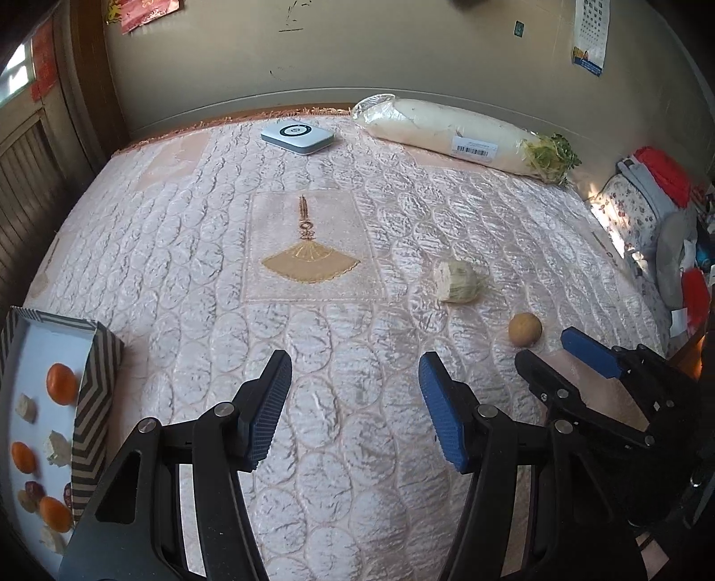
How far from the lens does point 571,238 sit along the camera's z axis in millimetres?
245

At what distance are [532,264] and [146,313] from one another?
350mm

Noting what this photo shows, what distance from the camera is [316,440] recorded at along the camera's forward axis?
0.142 m

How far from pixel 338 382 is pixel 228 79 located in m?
0.671

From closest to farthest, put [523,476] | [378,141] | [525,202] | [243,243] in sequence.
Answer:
1. [523,476]
2. [243,243]
3. [525,202]
4. [378,141]

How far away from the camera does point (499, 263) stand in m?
0.225

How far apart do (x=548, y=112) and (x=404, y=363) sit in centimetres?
94.0

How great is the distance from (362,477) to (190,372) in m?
0.129

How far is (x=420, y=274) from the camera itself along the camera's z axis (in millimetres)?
211

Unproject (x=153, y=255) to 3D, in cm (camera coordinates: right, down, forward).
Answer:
(-19.1, -3.5, 21.0)

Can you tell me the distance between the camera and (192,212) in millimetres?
241

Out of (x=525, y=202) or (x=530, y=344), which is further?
(x=525, y=202)

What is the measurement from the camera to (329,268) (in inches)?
8.31

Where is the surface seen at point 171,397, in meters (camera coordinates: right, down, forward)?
(-0.121, 0.071, 0.145)

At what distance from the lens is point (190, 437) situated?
65mm

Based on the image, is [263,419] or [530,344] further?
[530,344]

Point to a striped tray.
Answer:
(96, 393)

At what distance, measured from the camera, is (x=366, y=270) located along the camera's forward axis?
21.3 cm
